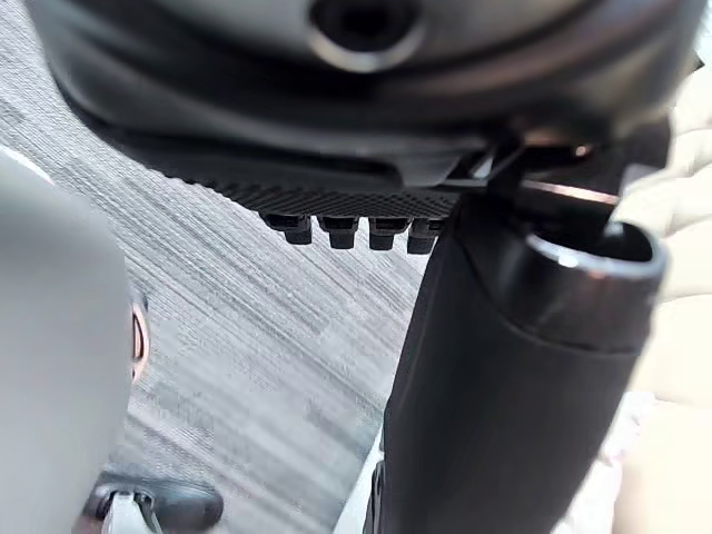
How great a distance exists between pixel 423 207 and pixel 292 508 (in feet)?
2.083

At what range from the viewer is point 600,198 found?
5.0cm

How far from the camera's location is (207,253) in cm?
53.7

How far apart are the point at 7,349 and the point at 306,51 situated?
0.516 ft

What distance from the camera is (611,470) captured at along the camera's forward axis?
0.372 meters

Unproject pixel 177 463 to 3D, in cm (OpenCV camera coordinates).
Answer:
(-29.1, 26.8, 49.8)

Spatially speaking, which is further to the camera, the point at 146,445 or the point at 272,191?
the point at 146,445

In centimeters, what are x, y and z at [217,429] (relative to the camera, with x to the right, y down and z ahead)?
(-24.1, 22.8, 52.2)

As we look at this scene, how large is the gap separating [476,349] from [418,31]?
0.145 feet

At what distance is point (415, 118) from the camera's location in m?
0.047

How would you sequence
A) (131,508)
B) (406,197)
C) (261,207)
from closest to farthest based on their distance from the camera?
(406,197)
(261,207)
(131,508)

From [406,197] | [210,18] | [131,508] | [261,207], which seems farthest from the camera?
[131,508]

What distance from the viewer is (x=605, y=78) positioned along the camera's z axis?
0.140ft

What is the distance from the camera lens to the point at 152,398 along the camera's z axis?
0.494 meters

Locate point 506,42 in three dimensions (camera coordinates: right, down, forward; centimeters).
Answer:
(1.6, -2.9, 3.9)

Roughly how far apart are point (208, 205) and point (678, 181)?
927 mm

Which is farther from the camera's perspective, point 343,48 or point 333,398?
point 333,398

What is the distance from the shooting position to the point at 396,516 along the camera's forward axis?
0.075m

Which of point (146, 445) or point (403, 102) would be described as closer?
point (403, 102)

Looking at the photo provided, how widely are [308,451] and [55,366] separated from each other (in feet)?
1.643

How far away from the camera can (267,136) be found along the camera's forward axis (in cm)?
5.1

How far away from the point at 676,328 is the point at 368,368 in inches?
18.65

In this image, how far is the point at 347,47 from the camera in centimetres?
4.0
